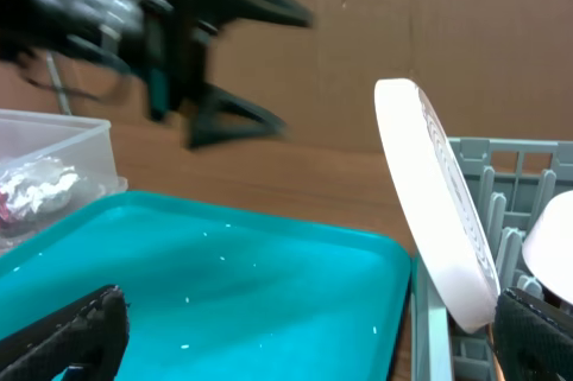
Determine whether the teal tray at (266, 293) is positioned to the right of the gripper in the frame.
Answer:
Nope
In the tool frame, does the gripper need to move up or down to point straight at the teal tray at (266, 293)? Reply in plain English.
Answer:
For pointing at the teal tray at (266, 293), the required vertical shift in the end effector's frame is down.
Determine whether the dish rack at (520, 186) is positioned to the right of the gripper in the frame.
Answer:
Yep
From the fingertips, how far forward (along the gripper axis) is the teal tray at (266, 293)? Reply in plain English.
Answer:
Only counting the approach direction, the teal tray at (266, 293) is forward of the fingertip plane by 0.205m.
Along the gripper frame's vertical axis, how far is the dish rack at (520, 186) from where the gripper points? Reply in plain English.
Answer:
For the arm to point straight at the dish rack at (520, 186), its up/down shift in the gripper frame is 0.121m down.
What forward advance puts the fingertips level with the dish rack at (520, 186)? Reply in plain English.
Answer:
Counting only the direction the gripper points, the dish rack at (520, 186) is ahead of the jaw tips by 0.297m.
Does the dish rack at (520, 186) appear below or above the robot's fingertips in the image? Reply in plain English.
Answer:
In the image, the dish rack at (520, 186) is above the robot's fingertips.
